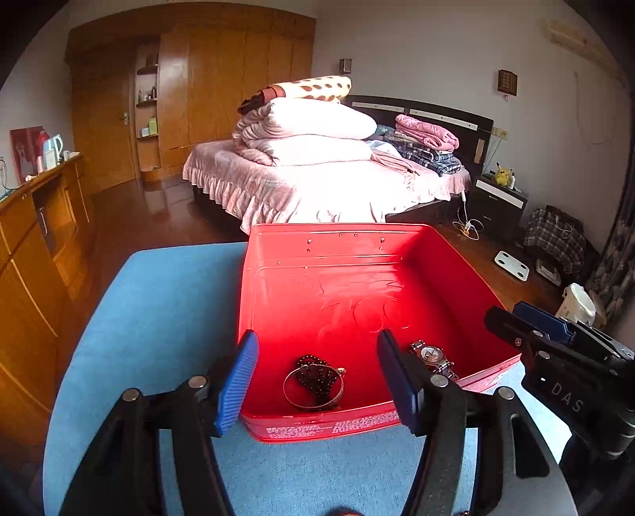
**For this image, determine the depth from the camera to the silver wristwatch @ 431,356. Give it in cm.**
Approx. 21.2 centimeters.

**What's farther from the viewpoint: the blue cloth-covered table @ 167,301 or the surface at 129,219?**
The surface at 129,219.

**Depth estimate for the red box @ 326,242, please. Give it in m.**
Approx. 0.319 meters.

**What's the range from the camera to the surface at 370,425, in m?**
Approx. 0.150 meters.

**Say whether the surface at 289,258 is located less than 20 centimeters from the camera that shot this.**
No.

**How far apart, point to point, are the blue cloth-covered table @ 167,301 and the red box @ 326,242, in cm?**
Approx. 22.0 centimeters.

